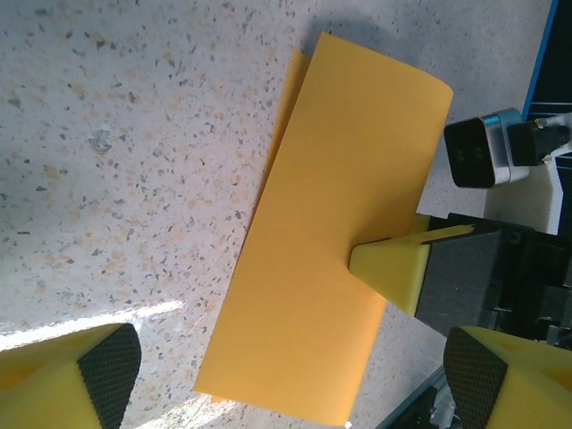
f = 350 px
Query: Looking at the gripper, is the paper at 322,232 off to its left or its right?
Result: right
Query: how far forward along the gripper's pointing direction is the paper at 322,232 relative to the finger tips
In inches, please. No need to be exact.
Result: 4 inches
